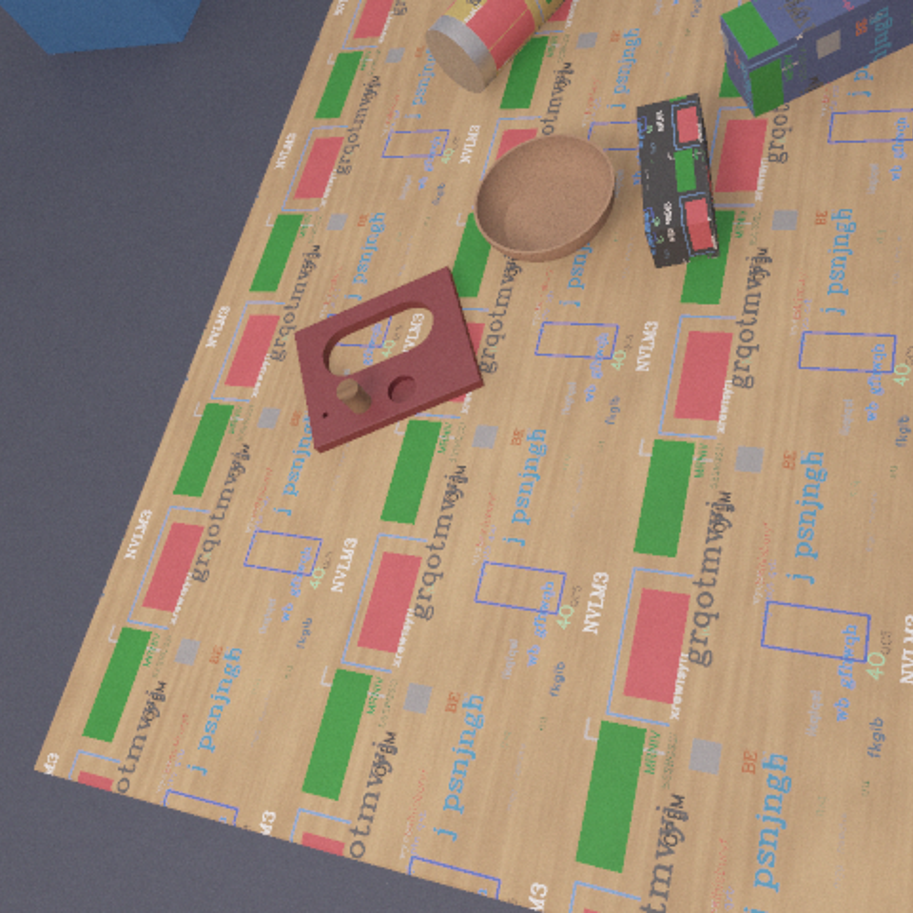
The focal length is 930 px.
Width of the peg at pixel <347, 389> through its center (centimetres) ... 1.6
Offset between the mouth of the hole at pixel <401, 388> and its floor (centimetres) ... 0.7
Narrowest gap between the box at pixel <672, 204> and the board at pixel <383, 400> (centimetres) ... 13.1
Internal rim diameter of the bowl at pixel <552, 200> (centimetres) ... 9.4
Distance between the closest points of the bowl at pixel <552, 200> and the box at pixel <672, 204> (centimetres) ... 1.8
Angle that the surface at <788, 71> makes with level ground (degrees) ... 90
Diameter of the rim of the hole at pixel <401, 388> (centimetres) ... 2.1
